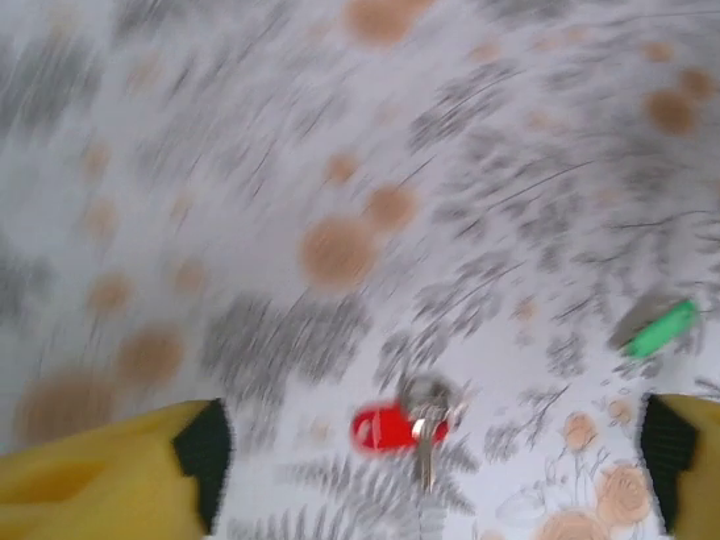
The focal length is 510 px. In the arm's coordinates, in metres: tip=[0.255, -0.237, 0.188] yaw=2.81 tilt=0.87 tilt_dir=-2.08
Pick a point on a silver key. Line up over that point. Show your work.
Silver key: at (428, 399)
Spot straight below the gripper: (363, 440)
Offset right in the picture ≈ 0.032 m
Offset up in the picture ≈ 0.020 m
Picture right, in the arm's axes = (cos(yaw), sin(yaw)) = (cos(2.81), sin(2.81)) = (-0.946, 0.326)
Picture up, in the arm's axes = (-sin(yaw), cos(yaw)) = (-0.326, -0.946)
Move = offset right * picture right + offset up * picture up = 0.032 * (-0.946, 0.326) + 0.020 * (-0.326, -0.946) = (-0.037, -0.008) m
New position = tip + move = (0.255, -0.237) + (-0.037, -0.008) = (0.218, -0.245) m
Distance to move = sqrt((-0.037)^2 + (-0.008)^2) = 0.038 m
Lined up before the move (within 0.02 m)? 0.038 >= 0.02, so no
